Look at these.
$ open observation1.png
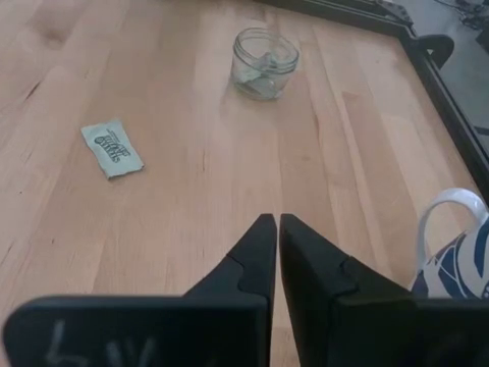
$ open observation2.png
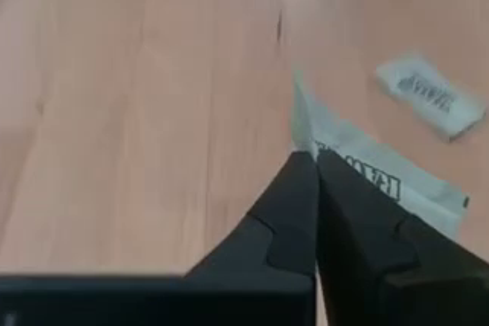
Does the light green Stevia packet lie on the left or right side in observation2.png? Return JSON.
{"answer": "right"}

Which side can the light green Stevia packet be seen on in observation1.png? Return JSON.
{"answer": "left"}

